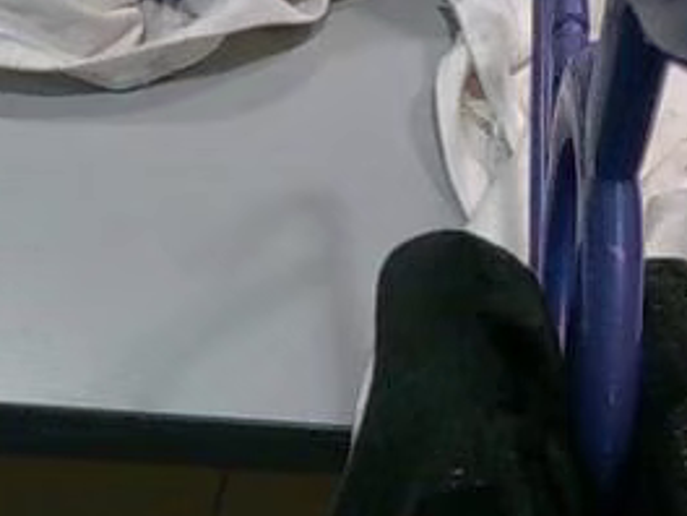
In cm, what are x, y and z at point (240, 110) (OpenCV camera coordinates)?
(-2.7, -3.9, 28.3)

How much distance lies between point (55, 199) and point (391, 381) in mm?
200

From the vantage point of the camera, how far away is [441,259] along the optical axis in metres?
0.079

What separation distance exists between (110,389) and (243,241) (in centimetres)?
4.9

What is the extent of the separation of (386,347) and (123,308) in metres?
0.165

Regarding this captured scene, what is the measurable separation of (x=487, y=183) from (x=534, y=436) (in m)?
0.195

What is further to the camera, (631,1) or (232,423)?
(232,423)

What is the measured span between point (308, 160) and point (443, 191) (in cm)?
3.5

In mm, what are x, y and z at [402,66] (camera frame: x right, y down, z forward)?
(17, -55, 304)

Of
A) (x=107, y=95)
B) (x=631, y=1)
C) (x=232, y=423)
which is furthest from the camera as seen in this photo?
(x=107, y=95)

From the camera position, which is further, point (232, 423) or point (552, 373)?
point (232, 423)

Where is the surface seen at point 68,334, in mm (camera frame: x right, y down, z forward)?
(-55, 16, 225)

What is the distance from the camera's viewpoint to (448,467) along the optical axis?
0.200 feet

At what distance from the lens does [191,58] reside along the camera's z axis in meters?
0.290

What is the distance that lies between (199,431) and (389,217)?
72 mm

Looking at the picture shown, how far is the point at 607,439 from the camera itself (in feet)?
0.221

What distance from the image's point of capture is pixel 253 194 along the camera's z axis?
0.848 feet

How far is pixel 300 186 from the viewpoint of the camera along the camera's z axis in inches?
10.26

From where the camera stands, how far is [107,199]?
0.256m

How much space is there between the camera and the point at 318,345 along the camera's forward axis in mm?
225

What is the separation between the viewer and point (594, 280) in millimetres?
71

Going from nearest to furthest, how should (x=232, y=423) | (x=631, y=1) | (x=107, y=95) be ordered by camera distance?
(x=631, y=1) < (x=232, y=423) < (x=107, y=95)
